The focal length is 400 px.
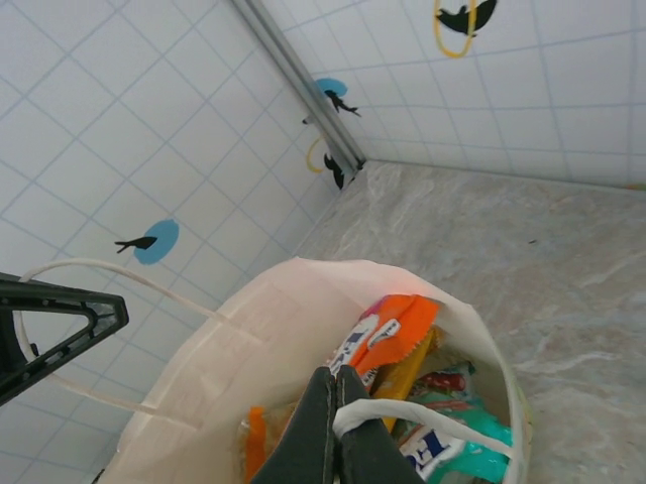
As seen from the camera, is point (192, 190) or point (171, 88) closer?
point (171, 88)

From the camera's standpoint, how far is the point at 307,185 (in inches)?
31.37

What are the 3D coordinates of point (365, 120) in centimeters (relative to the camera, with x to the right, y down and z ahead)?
(7.1, -22.2, 71.7)

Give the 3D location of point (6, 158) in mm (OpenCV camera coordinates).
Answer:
(-405, -106, 494)

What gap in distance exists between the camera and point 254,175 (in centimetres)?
71.9

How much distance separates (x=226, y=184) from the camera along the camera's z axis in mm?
688

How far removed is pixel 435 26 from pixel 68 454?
823mm

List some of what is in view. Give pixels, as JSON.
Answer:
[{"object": "bag", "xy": [252, 343]}]

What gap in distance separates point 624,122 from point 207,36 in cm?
57.1

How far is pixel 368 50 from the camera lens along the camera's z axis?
56.7 centimetres

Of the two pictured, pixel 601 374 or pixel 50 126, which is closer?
pixel 601 374

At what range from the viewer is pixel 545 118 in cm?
47.7

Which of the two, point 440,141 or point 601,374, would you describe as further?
point 440,141

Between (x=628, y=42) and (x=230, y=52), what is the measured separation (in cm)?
52.8

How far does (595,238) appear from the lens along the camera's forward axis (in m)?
0.449

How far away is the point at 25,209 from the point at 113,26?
0.272 metres

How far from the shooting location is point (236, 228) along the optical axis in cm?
72.0

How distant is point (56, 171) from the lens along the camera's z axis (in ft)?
1.734
